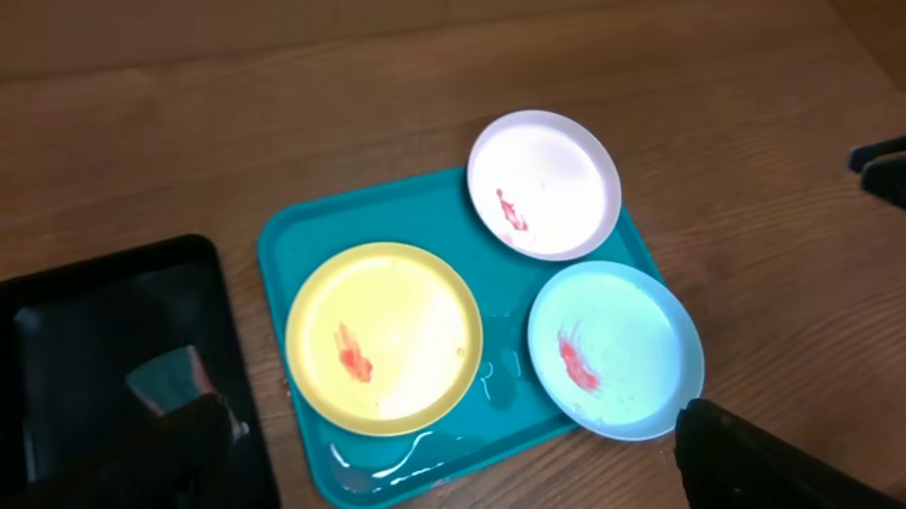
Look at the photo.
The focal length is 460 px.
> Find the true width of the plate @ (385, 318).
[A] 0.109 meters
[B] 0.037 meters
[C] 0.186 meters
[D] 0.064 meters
[C]
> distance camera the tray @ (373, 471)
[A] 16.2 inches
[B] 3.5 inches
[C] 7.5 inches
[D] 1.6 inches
[A]
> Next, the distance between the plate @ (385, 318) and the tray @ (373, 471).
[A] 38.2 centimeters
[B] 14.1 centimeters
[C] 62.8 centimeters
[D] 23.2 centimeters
[B]
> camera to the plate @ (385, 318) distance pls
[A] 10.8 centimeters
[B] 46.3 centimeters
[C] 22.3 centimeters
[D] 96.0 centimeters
[B]
